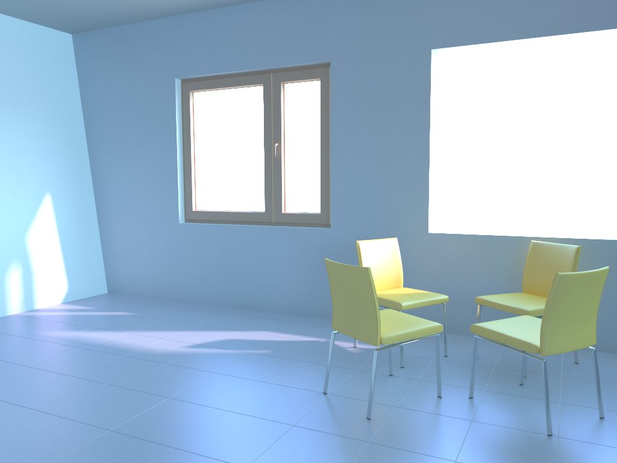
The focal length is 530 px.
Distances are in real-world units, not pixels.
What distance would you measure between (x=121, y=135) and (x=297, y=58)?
1923mm

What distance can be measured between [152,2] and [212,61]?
0.63 m

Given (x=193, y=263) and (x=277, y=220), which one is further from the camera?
(x=193, y=263)

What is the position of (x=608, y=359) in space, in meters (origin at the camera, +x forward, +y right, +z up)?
(3.23, 1.81, -0.77)

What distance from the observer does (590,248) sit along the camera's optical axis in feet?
11.0

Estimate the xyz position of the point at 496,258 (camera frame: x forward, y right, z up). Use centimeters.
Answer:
(360, 127, -18)

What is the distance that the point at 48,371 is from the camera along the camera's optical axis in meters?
3.07

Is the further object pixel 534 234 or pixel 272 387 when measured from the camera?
pixel 534 234

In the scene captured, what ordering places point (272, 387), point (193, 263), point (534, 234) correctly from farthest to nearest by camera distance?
1. point (193, 263)
2. point (534, 234)
3. point (272, 387)

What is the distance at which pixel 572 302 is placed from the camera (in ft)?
7.50

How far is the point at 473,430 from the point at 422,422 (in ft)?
0.73

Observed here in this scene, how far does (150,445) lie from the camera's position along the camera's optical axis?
2.20 meters

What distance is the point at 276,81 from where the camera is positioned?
428 centimetres

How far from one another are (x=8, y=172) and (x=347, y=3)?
306cm

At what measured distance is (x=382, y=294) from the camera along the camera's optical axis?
131 inches

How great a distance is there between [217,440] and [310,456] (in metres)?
0.41

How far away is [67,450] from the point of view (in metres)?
2.17

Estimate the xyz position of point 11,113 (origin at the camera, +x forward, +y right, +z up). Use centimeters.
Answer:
(451, -251, 99)

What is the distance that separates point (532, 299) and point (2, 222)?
402 cm

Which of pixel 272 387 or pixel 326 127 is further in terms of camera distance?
pixel 326 127

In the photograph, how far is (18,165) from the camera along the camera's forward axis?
453 centimetres

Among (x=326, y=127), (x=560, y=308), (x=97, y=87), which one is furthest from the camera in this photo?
(x=97, y=87)

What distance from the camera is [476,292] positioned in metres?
3.68
